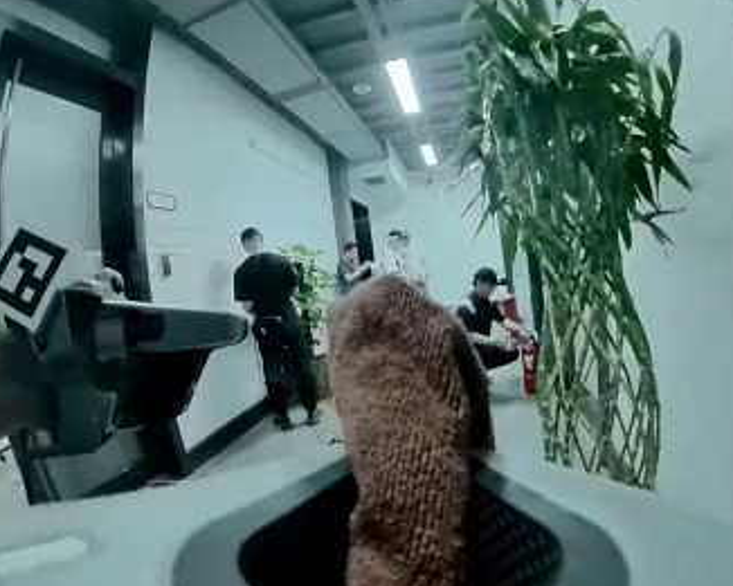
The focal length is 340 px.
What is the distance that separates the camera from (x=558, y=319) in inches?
28.13

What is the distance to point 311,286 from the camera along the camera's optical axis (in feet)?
11.720

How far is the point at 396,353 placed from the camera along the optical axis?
91 millimetres

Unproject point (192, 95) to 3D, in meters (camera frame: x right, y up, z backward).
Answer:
(-1.521, 1.643, -2.503)

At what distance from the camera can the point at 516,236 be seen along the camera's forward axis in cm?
95.5

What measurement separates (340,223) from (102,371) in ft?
15.944

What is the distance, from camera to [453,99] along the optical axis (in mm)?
4087

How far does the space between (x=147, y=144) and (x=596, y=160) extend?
266.4cm

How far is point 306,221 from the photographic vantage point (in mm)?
4334

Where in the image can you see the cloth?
(410, 438)

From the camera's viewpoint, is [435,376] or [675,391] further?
[675,391]

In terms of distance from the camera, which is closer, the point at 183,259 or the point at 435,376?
the point at 435,376

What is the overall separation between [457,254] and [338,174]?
213.9 cm

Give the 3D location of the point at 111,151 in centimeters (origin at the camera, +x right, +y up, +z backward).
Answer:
(-178.7, 93.8, -198.6)

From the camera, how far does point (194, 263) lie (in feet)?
8.251

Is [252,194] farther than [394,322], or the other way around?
[252,194]

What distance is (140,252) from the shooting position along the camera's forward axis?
6.644ft

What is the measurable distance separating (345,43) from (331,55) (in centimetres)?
19.0
